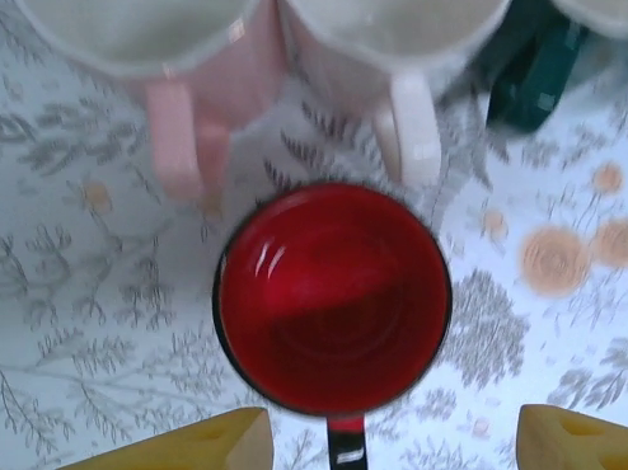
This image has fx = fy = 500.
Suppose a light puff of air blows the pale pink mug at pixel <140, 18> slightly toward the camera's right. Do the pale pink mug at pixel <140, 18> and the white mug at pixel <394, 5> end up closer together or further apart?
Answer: closer together
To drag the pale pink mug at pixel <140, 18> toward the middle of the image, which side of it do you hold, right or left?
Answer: right
